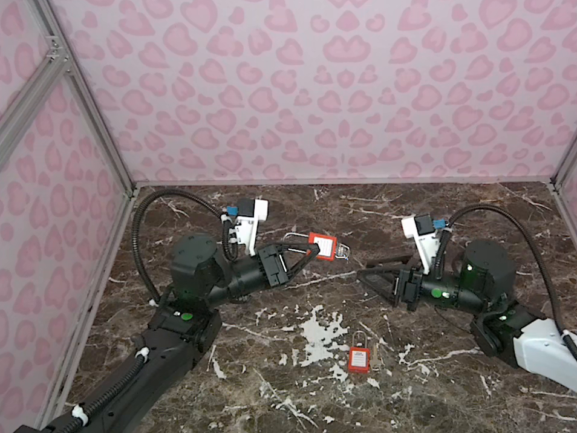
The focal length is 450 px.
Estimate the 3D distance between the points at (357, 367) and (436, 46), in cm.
69.7
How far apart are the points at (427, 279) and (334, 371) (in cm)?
32.3
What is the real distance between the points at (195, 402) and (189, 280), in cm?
39.2
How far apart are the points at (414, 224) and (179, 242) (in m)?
0.35
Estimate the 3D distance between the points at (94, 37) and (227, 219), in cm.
57.0
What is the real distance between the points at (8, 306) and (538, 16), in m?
1.17
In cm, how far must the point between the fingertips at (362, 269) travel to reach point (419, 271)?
10.7
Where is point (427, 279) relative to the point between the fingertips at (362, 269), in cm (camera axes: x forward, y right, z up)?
-5.8, 9.5, -0.9
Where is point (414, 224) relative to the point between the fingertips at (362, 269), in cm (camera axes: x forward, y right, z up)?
-5.8, 7.5, 7.5
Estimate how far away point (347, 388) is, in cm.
87.8
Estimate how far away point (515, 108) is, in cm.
109.6
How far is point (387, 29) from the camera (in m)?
0.95
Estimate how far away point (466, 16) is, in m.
0.93
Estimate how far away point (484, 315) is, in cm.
65.2
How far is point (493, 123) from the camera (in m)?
1.13
